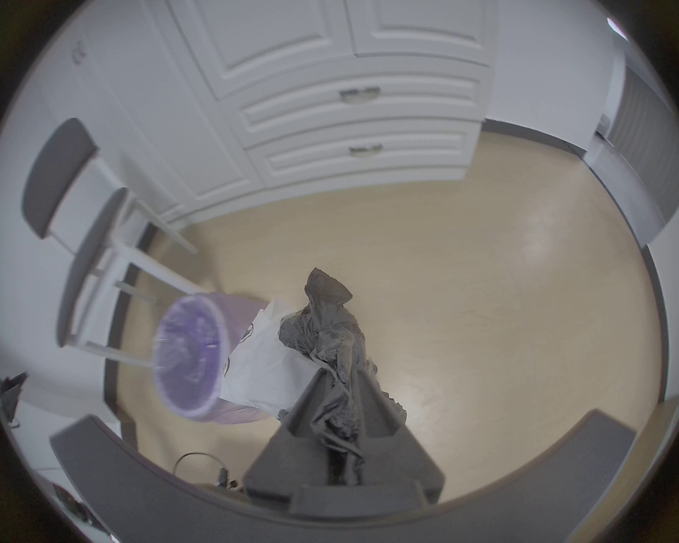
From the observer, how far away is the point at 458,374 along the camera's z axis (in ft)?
1.191

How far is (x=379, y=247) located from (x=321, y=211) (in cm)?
26.7

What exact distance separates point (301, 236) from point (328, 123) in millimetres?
374

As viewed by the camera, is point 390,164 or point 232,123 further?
point 390,164

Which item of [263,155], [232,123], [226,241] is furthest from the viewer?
[226,241]

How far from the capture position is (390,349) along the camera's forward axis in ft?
1.390

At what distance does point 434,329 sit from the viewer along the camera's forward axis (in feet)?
1.387

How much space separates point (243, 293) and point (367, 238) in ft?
1.471

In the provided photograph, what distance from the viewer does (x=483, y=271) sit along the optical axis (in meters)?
0.457

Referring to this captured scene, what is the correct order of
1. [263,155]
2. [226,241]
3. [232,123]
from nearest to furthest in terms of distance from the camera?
1. [232,123]
2. [263,155]
3. [226,241]

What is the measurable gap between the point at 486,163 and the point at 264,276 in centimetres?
109.8

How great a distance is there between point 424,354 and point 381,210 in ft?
1.553

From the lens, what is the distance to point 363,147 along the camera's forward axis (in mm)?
529

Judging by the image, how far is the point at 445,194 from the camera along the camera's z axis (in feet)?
1.980

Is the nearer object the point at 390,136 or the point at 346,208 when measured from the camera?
the point at 390,136

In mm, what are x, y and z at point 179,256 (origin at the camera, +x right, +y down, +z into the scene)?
(-802, -80, 740)

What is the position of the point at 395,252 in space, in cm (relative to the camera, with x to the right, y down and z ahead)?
(16.8, -6.0, 53.8)

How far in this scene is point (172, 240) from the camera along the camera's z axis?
2.656 ft

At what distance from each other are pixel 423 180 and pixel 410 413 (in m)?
0.773

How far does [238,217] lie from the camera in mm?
756

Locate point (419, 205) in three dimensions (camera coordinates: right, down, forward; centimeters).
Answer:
(28.6, -23.6, 59.9)

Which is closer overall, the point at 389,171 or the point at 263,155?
the point at 263,155

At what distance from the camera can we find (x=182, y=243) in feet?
2.052
